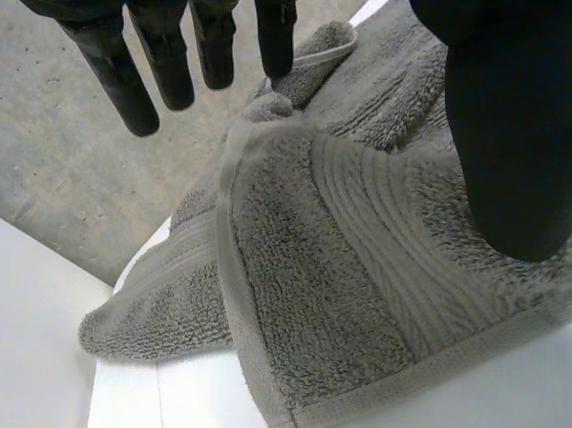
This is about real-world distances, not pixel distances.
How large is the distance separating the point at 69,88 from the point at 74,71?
21 millimetres

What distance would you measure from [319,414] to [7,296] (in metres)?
0.321

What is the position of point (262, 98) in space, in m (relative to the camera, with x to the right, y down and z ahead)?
(-0.019, -0.092, 0.299)

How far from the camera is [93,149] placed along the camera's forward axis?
0.462 m

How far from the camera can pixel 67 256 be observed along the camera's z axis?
483 millimetres

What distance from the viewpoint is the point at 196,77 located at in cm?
48.2

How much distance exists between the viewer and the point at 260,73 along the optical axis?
1.672ft

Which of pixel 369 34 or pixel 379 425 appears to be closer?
pixel 379 425

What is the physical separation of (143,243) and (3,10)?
30.4cm

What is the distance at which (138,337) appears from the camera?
0.254 meters

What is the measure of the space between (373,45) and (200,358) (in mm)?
275

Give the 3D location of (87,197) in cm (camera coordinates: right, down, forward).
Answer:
(-25.3, -2.1, 47.4)

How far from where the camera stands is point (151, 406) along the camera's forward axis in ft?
0.734

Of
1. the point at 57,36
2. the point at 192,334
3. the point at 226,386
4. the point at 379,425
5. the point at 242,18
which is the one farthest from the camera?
the point at 242,18

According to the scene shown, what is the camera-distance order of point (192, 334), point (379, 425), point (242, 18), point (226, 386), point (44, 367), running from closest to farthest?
point (379, 425) → point (226, 386) → point (192, 334) → point (44, 367) → point (242, 18)

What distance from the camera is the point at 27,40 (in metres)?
0.410

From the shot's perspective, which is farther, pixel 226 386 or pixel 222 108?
pixel 222 108

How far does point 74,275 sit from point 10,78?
23.5cm

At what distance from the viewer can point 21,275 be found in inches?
14.53

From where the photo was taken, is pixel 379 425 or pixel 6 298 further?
pixel 6 298

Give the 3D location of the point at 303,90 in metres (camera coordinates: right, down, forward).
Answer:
(0.015, -0.109, 0.327)

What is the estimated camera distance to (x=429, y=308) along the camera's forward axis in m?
0.125

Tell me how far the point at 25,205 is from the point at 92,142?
0.363 feet
